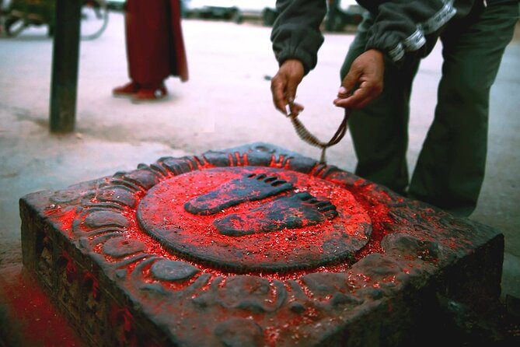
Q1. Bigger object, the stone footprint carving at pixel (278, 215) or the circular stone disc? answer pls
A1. The circular stone disc.

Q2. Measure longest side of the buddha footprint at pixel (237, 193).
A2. About 0.24 m.

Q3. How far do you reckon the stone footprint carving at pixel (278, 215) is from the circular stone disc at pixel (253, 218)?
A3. About 0.05 m.

